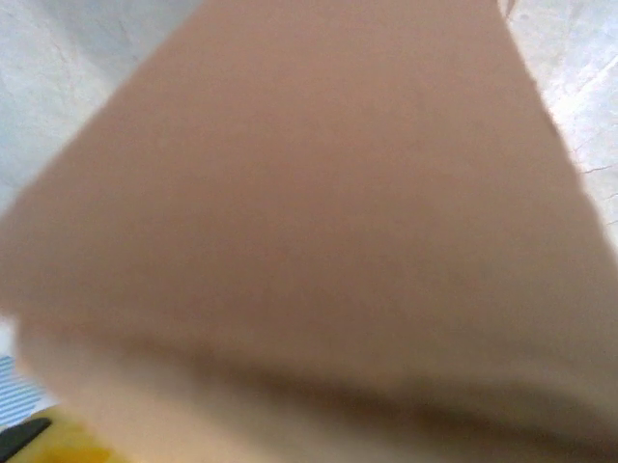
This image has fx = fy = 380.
How far does the point at (19, 110) lie from the point of view of this shot?
(A) 28.5 centimetres (B) 16.1 centimetres
-> B
checking depth order, the point at (132, 59) or the point at (57, 426) nearer the camera?
(A) the point at (132, 59) (B) the point at (57, 426)
-> B
Could you estimate how far the point at (39, 154) is from the camera?
(A) 18.0 centimetres (B) 39.4 centimetres (C) 3.8 centimetres (D) 8.3 centimetres
-> A
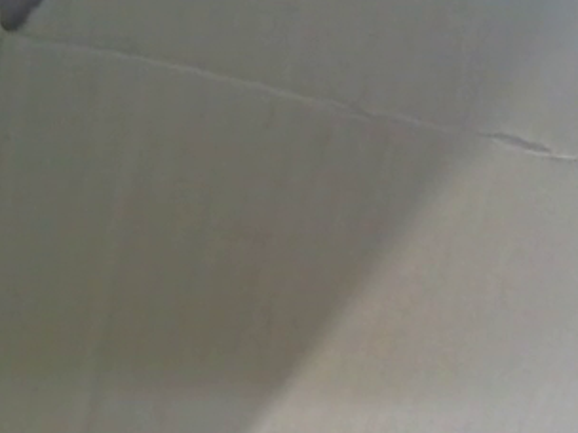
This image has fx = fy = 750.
How far does the point at (348, 266) lie from the point of view of this shot?
(A) 5.5 centimetres (B) 8.5 centimetres
-> B
Could you estimate how far the point at (495, 154) is from the camera?
(A) 18.3 centimetres (B) 8.8 centimetres
-> B
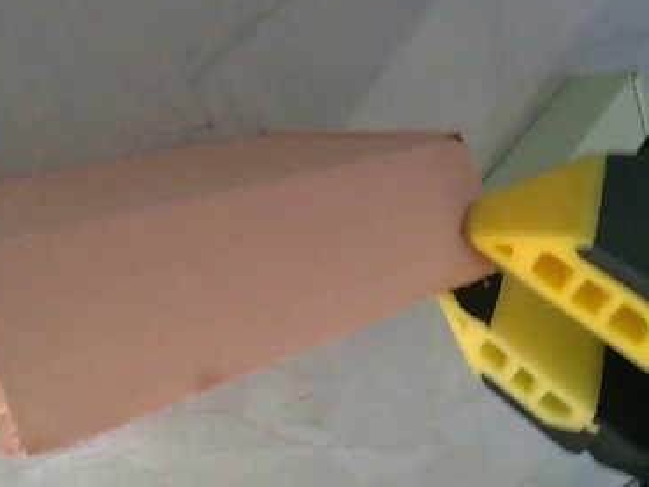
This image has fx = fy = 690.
How far does the point at (303, 340) lie from the point of view of this shot?
(A) 8.4 centimetres (B) 16.2 centimetres
-> B
Could you estimate how far the point at (9, 46) is from the camera?
(A) 30.8 centimetres (B) 15.6 centimetres (C) 43.3 centimetres (D) 21.9 centimetres
-> D
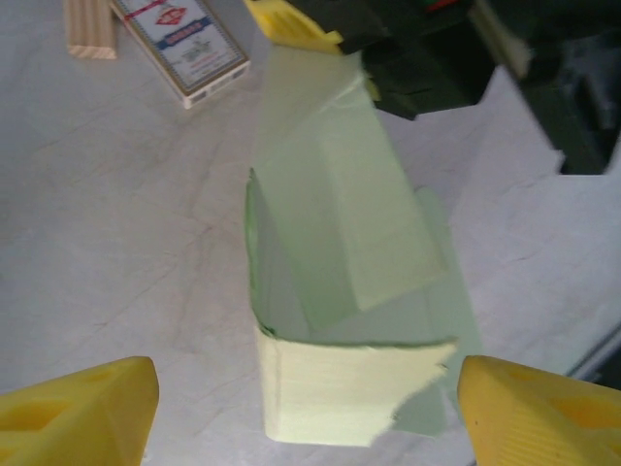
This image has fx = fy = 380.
How far does the point at (180, 327) lie from the point of view of this shot?
(A) 86.0 centimetres (B) 48.3 centimetres (C) 27.1 centimetres
-> C
Could you estimate how far the point at (187, 421) is from the camera?
(A) 16.3 centimetres (B) 26.5 centimetres
-> B
